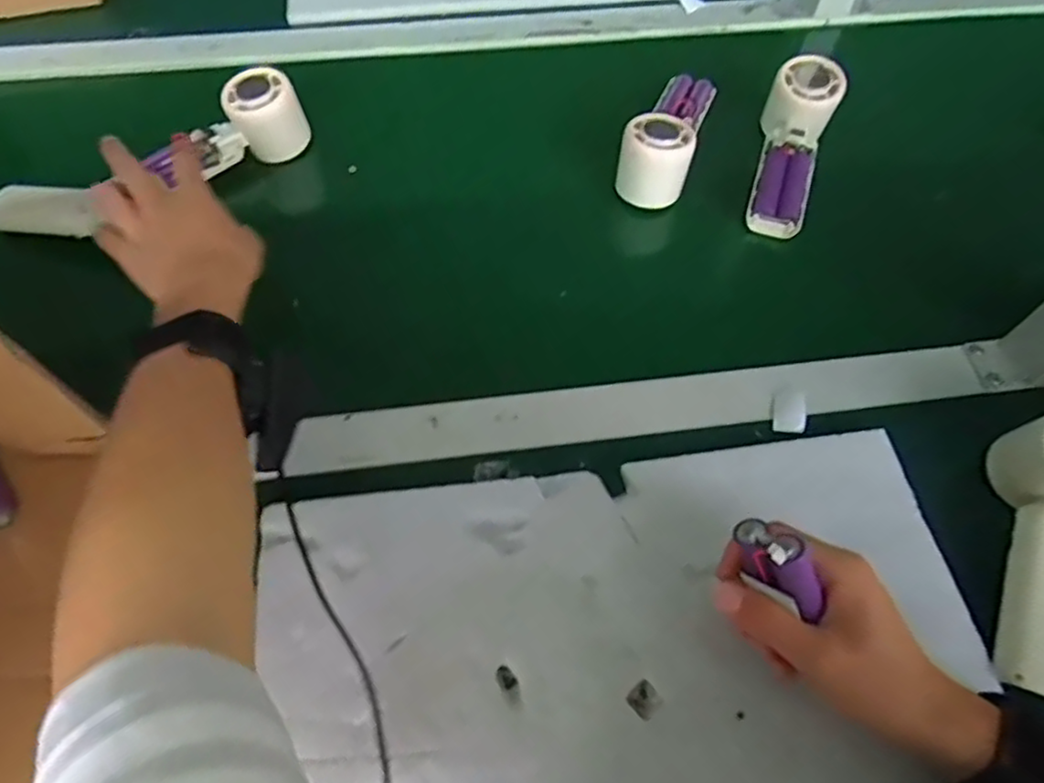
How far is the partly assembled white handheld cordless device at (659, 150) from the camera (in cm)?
56.5
